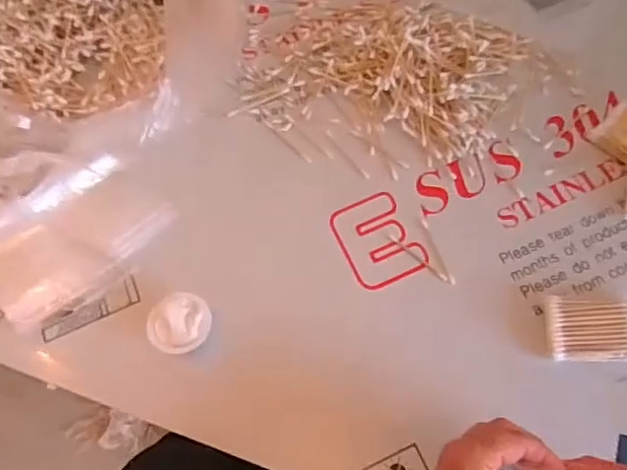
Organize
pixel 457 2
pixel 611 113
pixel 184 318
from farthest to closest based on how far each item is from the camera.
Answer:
pixel 457 2 > pixel 611 113 > pixel 184 318

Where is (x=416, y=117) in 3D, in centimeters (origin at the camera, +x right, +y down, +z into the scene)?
(10.5, -11.8, 58.4)

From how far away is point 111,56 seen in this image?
682 mm

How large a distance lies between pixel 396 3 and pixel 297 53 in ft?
0.427

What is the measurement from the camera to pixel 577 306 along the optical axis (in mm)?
475

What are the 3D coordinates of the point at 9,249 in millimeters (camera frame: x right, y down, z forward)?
(-292, 16, 579)

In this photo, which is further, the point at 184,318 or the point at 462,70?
the point at 462,70

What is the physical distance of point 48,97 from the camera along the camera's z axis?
0.638 meters

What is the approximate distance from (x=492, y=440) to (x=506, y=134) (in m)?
0.331

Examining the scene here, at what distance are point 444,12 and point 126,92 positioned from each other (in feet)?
1.190

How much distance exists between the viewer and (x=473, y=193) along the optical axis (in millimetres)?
560

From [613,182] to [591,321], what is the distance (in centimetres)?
15.3

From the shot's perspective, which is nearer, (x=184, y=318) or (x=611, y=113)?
(x=184, y=318)

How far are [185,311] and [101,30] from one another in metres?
0.369

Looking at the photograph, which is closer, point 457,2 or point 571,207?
point 571,207

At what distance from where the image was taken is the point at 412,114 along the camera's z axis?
0.584 metres

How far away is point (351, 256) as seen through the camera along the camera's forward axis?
54.3 cm

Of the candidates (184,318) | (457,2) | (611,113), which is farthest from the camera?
(457,2)

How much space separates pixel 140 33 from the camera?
690 millimetres

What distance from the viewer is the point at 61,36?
68.0cm

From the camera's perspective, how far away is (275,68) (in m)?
0.652

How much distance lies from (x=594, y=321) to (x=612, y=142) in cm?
18.3

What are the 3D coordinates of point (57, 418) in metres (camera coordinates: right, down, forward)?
(-0.486, 0.352, 1.119)
